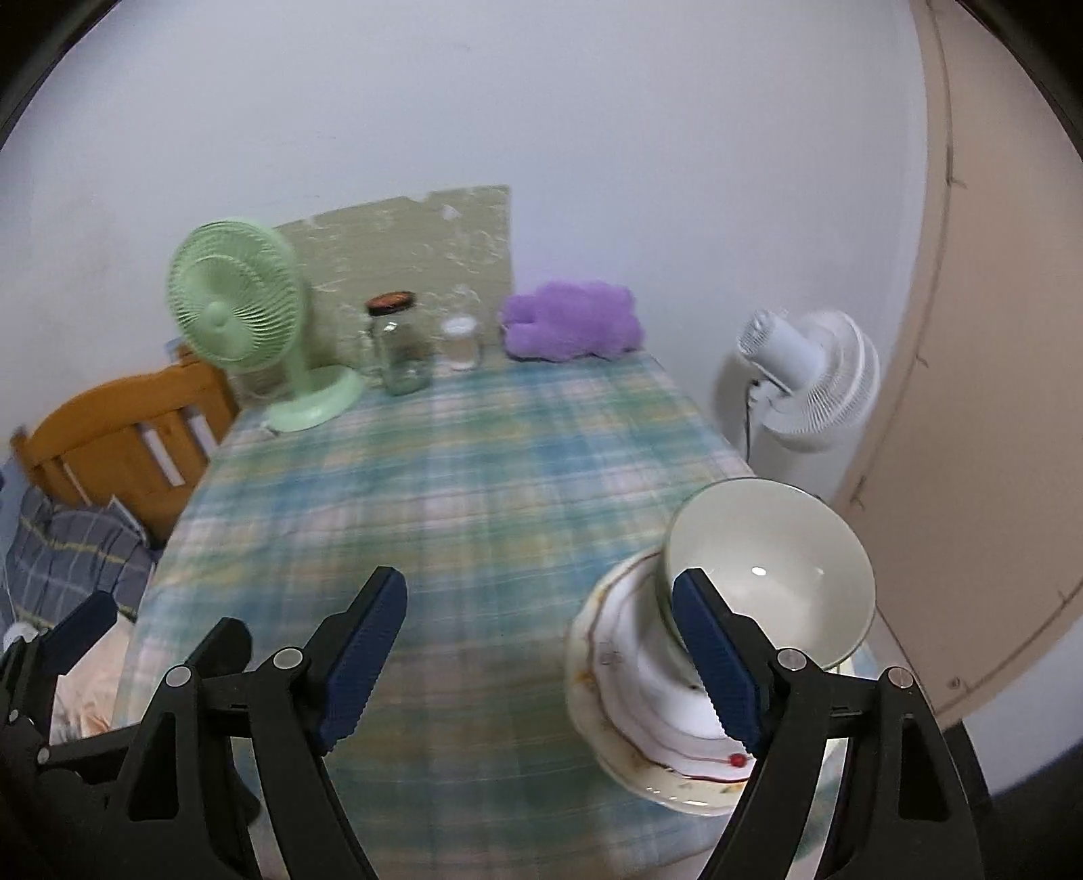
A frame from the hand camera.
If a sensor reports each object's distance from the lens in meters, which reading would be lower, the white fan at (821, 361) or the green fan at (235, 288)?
The green fan

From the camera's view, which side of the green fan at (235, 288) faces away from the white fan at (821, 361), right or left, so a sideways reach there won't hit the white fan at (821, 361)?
Left

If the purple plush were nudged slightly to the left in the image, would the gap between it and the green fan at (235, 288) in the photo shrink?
Yes

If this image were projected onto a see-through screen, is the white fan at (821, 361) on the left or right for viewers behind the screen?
Left

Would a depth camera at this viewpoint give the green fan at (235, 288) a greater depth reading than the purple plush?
No

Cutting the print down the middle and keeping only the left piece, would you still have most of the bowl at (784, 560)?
No

